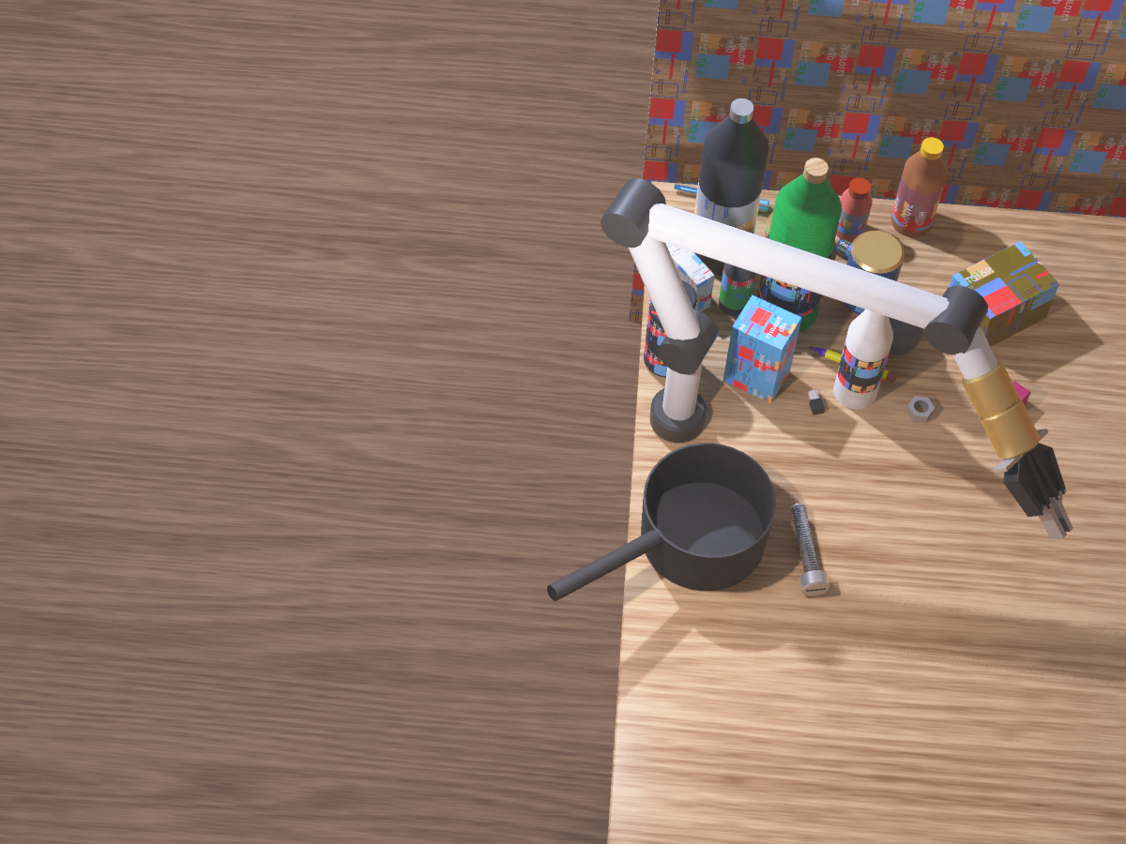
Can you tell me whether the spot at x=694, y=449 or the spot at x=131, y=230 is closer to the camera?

spot at x=694, y=449

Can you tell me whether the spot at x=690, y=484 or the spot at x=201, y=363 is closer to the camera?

spot at x=690, y=484

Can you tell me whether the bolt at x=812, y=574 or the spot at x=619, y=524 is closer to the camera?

bolt at x=812, y=574

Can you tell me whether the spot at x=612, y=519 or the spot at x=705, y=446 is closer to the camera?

spot at x=705, y=446

